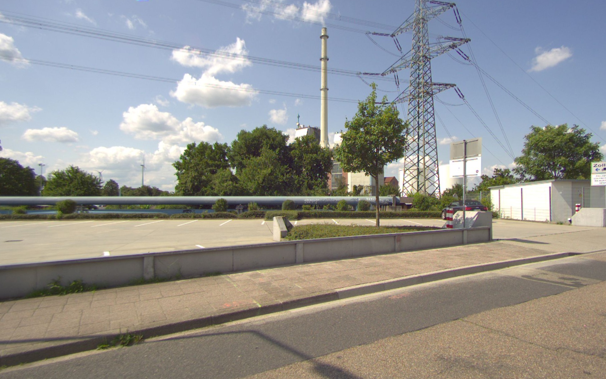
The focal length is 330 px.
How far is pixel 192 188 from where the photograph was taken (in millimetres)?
40937

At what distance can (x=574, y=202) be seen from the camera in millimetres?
18576

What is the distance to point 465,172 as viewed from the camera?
434 inches

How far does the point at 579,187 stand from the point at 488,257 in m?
19.5

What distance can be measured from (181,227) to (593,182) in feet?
84.9

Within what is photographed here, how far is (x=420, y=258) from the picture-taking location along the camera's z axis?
296 inches

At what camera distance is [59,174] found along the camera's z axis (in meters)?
55.0

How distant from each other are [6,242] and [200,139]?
222 feet

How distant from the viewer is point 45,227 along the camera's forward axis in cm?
1729

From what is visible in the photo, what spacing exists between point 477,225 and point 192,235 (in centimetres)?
1069

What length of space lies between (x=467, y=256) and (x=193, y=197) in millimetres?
33375

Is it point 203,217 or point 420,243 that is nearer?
point 420,243

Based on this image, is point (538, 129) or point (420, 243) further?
point (538, 129)

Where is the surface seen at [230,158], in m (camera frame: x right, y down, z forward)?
(-15.08, -6.20, 68.81)

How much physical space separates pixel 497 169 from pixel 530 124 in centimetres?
2405

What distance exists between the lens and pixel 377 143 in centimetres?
1059

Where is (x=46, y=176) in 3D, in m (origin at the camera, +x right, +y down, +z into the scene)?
(-42.03, -2.07, 54.48)

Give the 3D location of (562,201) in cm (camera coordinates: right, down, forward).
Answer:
(1702, 71, 2133)

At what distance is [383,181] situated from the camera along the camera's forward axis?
77.6m

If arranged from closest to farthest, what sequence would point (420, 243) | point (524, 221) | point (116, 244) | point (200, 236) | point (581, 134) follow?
point (420, 243) → point (116, 244) → point (200, 236) → point (524, 221) → point (581, 134)

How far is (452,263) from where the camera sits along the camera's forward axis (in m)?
7.02

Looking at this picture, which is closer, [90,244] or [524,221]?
[90,244]

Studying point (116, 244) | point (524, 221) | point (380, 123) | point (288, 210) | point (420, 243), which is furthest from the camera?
point (288, 210)
